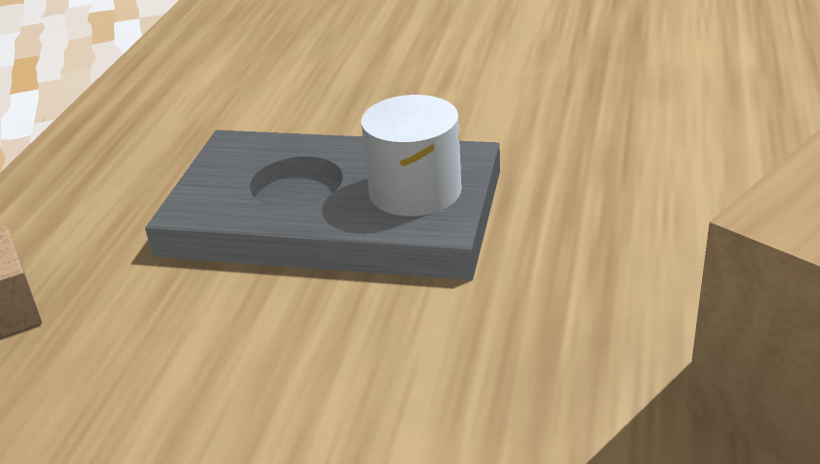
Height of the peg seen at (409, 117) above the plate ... 0.023 meters
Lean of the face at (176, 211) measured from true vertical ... 90°
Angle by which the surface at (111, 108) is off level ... 0°
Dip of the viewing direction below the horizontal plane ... 35°
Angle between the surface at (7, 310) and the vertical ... 0°
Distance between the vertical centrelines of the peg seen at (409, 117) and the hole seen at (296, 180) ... 0.036 meters
